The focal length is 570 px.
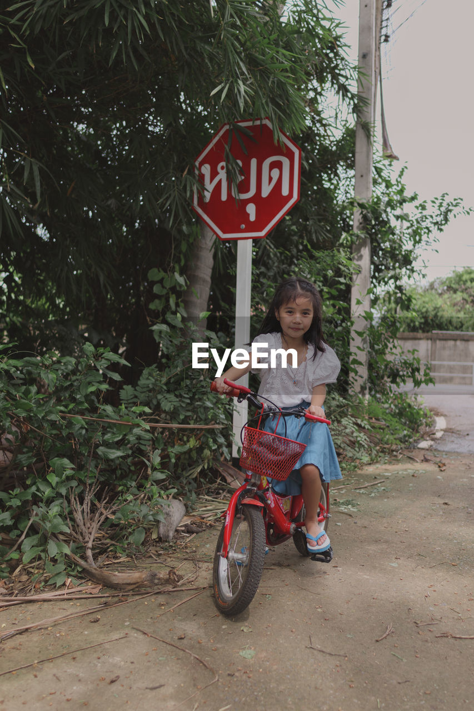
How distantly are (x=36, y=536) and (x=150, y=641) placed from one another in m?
0.88

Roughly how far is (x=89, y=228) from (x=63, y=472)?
6.47 ft

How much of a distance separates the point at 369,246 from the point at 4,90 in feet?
14.9

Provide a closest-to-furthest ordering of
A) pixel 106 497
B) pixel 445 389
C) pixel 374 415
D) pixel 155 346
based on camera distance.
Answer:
pixel 106 497 < pixel 155 346 < pixel 374 415 < pixel 445 389

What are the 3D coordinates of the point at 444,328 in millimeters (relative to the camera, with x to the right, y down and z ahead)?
(7178, -953, 19594)

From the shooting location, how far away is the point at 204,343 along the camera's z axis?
3922mm

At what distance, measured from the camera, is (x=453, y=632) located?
235 cm

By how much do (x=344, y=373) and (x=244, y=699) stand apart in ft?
15.3

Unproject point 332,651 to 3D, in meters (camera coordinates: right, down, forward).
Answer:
(0.37, 1.14, 2.18)

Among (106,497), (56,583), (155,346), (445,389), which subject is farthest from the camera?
(445,389)

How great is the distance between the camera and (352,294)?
668 cm

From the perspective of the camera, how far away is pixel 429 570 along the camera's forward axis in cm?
300

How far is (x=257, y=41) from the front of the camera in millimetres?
3053

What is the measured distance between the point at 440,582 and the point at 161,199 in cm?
271

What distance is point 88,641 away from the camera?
221cm

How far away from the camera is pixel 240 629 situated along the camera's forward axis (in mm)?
2322

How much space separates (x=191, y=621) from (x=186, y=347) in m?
1.94

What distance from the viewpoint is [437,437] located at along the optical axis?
7.61 m

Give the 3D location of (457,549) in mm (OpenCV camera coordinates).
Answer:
(1294, 1142, 3326)

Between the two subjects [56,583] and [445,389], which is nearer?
[56,583]

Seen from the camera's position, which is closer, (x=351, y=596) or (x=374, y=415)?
(x=351, y=596)

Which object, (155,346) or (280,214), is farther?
(155,346)

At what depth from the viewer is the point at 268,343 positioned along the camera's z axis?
2842mm
